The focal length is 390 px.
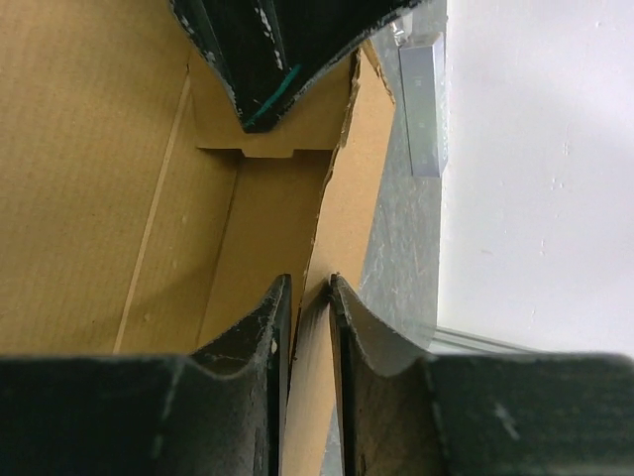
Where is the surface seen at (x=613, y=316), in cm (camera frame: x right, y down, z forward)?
(51.7, 13.5, 66.3)

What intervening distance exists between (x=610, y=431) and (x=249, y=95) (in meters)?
0.145

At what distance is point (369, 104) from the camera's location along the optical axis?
0.513 feet

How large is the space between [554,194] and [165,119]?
0.646 metres

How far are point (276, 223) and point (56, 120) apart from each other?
10.3 centimetres

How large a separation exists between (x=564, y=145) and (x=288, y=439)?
0.641 meters

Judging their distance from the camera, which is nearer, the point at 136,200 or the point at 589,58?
the point at 136,200

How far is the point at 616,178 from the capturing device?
1.889 ft

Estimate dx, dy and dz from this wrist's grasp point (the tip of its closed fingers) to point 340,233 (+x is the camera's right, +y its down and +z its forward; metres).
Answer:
(0.012, -0.020, 0.003)

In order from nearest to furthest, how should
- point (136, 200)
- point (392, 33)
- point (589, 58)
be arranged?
1. point (136, 200)
2. point (392, 33)
3. point (589, 58)

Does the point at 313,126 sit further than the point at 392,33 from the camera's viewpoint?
No

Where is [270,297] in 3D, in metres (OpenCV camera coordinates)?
(-0.014, 0.018, 0.119)

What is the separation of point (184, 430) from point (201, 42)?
117 mm

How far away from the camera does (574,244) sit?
64.7cm

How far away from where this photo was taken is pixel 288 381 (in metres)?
0.129

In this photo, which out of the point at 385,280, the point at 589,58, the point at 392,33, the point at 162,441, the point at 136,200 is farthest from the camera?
the point at 589,58

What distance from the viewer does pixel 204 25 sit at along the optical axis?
12.0 cm

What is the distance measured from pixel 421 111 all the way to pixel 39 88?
0.407m

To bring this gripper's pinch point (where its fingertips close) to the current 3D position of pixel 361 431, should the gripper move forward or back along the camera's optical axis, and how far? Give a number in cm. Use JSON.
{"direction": "back", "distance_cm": 8.4}

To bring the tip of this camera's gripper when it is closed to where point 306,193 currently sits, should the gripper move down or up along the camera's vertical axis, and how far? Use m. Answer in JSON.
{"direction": "up", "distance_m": 0.040}

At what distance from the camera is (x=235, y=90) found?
0.146 meters

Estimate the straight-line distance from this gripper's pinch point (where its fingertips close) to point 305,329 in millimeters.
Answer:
19

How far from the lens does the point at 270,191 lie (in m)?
0.206

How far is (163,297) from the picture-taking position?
19.0 centimetres

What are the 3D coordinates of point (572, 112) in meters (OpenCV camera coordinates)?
(0.382, -0.187, 0.570)

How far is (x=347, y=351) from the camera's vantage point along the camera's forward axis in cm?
9.3

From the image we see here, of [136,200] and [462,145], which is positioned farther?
[462,145]
